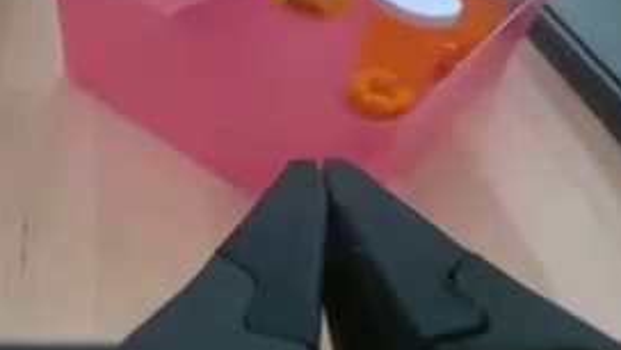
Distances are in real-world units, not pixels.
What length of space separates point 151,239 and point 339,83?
165mm

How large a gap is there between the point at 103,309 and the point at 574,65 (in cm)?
34.8

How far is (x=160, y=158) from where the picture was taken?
1.100 ft

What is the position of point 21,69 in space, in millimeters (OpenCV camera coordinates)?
(-147, -53, 361)

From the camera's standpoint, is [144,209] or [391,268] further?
[144,209]

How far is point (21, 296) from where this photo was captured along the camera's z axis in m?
0.261

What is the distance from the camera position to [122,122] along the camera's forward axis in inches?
13.71

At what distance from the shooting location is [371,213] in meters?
0.089

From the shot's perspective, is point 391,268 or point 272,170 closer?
point 391,268

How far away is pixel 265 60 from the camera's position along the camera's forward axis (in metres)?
0.418

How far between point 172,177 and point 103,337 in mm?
90

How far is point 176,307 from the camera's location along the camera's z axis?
0.220 feet

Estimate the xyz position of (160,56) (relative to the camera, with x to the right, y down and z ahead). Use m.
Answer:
(-0.065, -0.051, 0.311)

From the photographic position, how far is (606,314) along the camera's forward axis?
0.331 meters

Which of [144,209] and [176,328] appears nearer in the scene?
[176,328]

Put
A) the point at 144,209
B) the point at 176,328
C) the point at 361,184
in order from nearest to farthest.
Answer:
the point at 176,328 → the point at 361,184 → the point at 144,209

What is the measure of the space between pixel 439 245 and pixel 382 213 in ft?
0.033

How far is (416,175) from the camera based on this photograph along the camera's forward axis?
0.374 meters

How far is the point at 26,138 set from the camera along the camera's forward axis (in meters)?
0.323

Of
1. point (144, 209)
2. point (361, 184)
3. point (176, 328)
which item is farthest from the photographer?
point (144, 209)

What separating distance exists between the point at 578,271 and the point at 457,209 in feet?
0.192

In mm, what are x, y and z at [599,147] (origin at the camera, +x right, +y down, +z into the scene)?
(163, -17, 436)

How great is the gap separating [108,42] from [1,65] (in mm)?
73
